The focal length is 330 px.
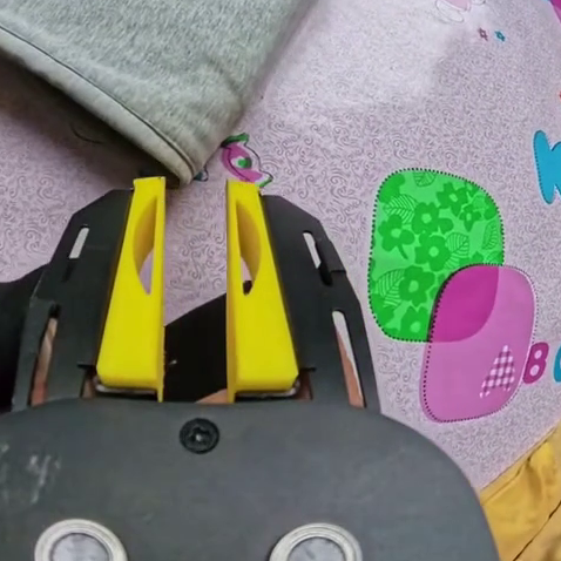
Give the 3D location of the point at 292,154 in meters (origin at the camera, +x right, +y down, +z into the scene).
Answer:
(0.011, -0.092, 0.233)

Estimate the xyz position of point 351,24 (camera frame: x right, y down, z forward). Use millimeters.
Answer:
(81, -228, 243)

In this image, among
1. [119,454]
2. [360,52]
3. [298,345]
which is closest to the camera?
[119,454]

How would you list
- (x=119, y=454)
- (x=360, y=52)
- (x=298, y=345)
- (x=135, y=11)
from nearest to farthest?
1. (x=119, y=454)
2. (x=298, y=345)
3. (x=135, y=11)
4. (x=360, y=52)

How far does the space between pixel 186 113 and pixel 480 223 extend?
0.870 ft

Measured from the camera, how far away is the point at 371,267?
9.81 inches

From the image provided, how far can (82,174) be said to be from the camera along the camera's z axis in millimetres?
197

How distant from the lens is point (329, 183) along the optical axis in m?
0.239

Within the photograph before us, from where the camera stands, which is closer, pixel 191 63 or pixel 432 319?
pixel 191 63

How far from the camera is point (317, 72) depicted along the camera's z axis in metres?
0.236

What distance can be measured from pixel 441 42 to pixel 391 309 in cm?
26.7

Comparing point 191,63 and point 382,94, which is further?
point 382,94

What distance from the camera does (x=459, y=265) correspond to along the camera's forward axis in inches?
10.54

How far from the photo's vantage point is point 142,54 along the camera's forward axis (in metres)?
0.158

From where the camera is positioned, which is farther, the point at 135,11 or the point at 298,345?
the point at 135,11

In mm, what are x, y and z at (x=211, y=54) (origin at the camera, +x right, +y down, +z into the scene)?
(-39, -141, 170)

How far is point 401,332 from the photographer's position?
25.9 cm

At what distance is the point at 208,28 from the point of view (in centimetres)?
16.9

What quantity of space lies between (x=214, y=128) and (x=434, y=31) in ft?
0.901

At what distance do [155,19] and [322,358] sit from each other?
0.224 metres

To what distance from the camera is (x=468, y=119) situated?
10.66 inches

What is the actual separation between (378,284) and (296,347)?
189 mm

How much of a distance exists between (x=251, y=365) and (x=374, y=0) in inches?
14.04
